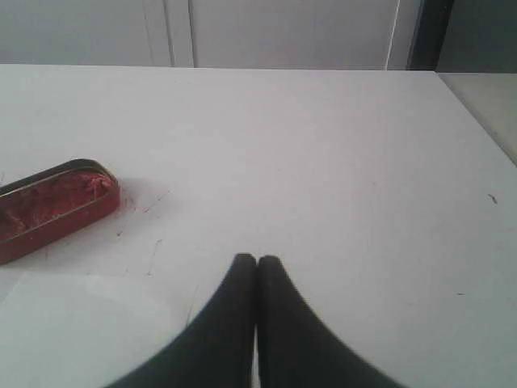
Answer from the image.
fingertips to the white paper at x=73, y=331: 129 millimetres to the left, 125 millimetres down, 127 millimetres forward
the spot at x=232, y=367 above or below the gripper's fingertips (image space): below
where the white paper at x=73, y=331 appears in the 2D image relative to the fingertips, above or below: below
